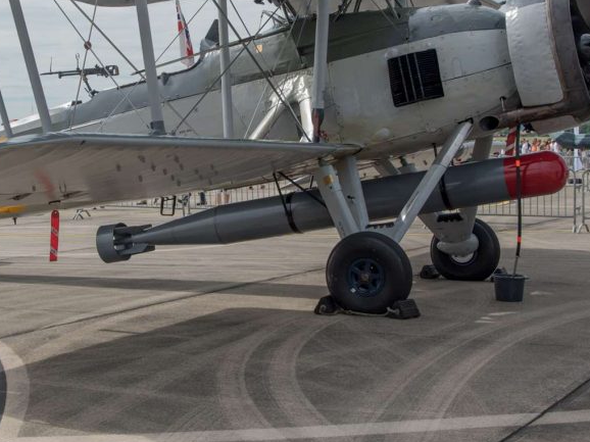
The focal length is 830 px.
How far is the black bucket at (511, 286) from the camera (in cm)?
702.3
